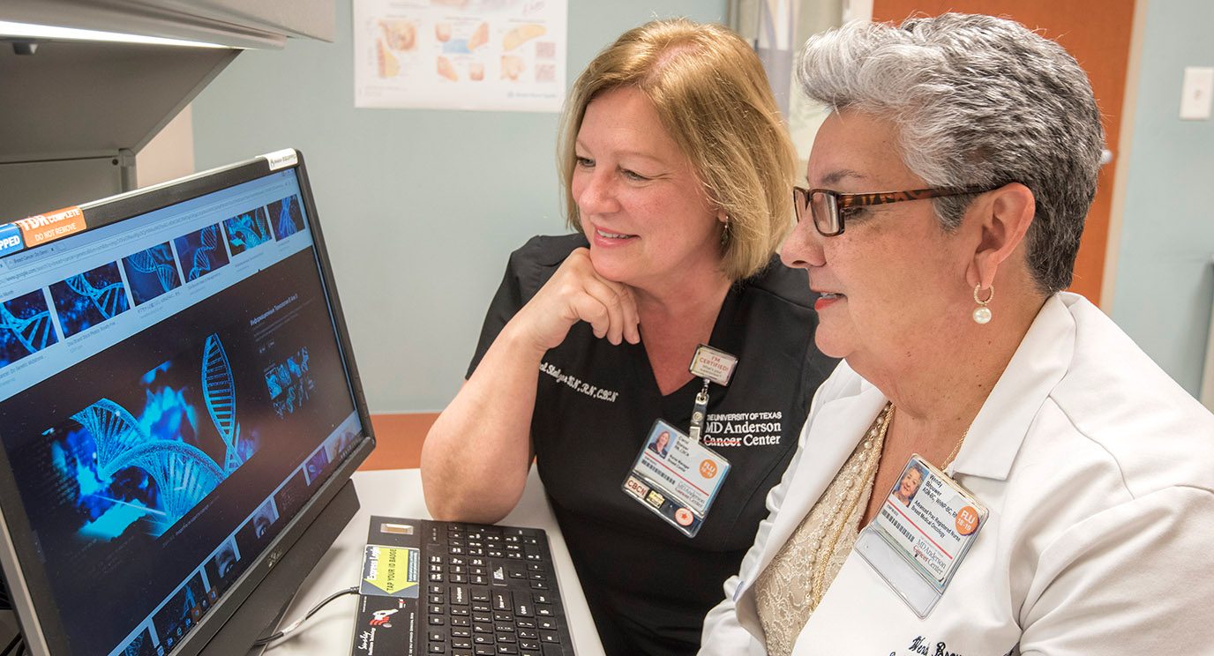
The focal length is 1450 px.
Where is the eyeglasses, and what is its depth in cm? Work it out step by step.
Location: (839, 201)
Endpoints: (795, 209), (997, 187)
Size in pixels = √((997 - 795)² + (209 - 187)²) = 203 px
Actual size ≈ 13.8 cm
Distance = focal length · actual size / size in pixels = 1450 · 13.8 / 203 = 98.6 cm
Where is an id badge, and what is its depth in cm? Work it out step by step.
Location: (922, 533)
Endpoints: (903, 600), (940, 471)
Size in pixels = √((940 - 903)² + (600 - 471)²) = 134 px
Actual size ≈ 9.0 cm
Distance = focal length · actual size / size in pixels = 1450 · 9.0 / 134 = 97.4 cm
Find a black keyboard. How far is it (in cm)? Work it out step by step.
Location: (491, 592)
Endpoints: (422, 540), (572, 653)
Size in pixels = √((572 - 422)² + (653 - 540)²) = 188 px
Actual size ≈ 13.7 cm
Distance = focal length · actual size / size in pixels = 1450 · 13.7 / 188 = 105.7 cm
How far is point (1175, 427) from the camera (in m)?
0.881
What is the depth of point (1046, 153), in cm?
90.9
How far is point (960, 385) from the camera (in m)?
0.998
